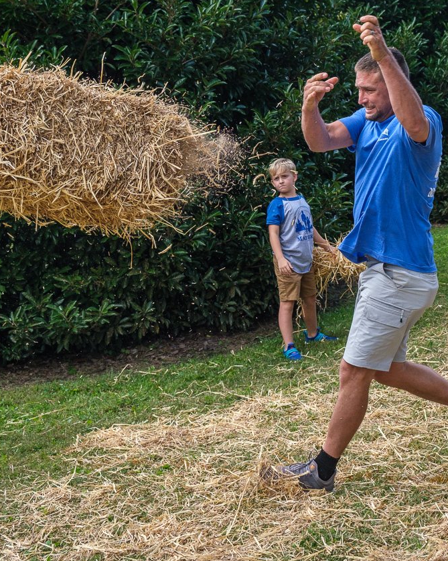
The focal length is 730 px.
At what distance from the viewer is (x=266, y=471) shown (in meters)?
4.02

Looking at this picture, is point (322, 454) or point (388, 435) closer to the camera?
point (322, 454)

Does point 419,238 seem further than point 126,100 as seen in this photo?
No

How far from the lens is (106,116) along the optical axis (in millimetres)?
5201

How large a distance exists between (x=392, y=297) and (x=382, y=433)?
1.32m

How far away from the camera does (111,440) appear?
4.91 meters

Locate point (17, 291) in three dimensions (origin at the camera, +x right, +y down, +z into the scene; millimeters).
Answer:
(-1913, 104, 6845)

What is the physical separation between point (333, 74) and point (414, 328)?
306 centimetres

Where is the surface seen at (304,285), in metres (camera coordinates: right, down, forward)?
(0.74, 0.04, 6.67)

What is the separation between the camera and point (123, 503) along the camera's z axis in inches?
157

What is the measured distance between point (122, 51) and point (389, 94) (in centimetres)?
394

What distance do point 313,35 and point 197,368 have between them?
12.4ft

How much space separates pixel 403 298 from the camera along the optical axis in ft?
11.7

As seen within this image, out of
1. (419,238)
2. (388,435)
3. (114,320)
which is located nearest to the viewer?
(419,238)

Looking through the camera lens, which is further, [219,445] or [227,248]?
[227,248]

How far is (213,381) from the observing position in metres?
6.06

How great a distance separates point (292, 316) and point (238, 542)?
4.16m

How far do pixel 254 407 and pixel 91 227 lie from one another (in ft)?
6.28

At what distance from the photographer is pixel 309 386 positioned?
18.4ft

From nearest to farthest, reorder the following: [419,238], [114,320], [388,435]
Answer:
[419,238] → [388,435] → [114,320]

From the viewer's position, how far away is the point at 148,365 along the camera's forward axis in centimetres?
668

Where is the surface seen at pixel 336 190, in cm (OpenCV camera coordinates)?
(118, -94, 760)

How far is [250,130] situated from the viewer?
7015 mm
